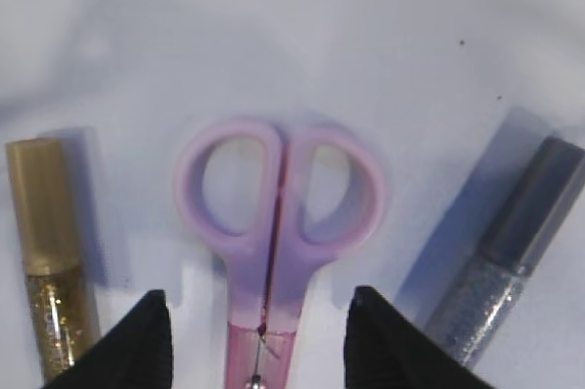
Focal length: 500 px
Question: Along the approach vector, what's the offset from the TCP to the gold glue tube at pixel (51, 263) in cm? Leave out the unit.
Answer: 0.9

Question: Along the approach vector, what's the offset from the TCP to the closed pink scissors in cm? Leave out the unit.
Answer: 1.6

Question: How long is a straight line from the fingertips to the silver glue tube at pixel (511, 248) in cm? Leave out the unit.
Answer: 6.3

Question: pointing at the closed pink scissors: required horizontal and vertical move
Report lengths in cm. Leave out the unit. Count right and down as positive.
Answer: +0.6, -0.8

